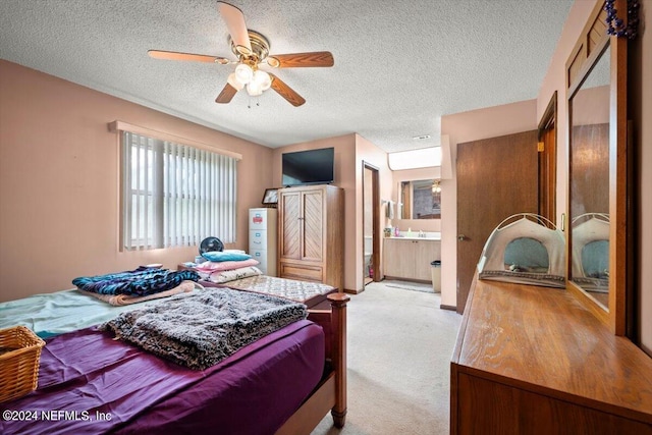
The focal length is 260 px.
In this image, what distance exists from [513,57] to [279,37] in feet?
6.44

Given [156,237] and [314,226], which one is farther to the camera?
[314,226]

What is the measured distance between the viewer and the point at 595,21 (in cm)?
114

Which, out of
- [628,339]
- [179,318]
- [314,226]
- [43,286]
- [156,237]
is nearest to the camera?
[628,339]

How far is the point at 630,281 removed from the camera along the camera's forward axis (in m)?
0.83

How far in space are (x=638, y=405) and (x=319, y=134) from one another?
420 centimetres

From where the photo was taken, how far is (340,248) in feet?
13.8

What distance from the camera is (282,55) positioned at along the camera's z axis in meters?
1.80

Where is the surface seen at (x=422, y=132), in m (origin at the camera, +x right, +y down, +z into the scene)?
(1.53, -1.34, 4.09)

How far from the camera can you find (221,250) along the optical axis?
354cm

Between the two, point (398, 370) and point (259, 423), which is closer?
point (259, 423)

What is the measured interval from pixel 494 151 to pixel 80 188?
434 cm

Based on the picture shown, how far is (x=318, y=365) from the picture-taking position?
51.9 inches

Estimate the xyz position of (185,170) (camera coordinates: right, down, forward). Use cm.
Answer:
(-188, -63, 346)

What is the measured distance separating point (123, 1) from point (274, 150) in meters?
3.39

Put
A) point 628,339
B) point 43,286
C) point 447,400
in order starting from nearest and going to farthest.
point 628,339, point 447,400, point 43,286

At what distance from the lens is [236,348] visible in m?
1.08

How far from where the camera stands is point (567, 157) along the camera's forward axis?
1381 millimetres

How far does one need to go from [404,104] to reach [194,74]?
229 centimetres

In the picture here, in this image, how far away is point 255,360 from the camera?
104 cm

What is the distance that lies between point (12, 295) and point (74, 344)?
192cm

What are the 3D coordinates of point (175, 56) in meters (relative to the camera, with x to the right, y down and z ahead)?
(-1.04, -1.11, 1.78)

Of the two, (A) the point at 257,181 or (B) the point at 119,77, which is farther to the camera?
(A) the point at 257,181
